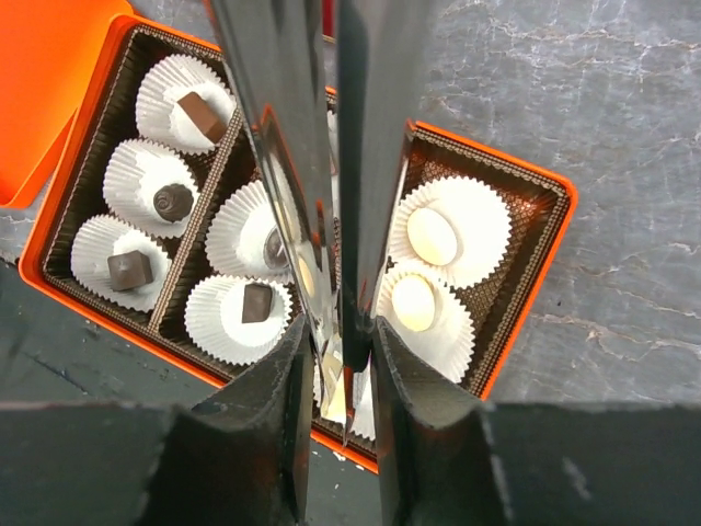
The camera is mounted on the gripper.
Which side of the image has the orange lid in it, right or left?

left

With columns numbered from the left edge, is the column shift that would bring the orange lid to the centre positive or negative?

positive

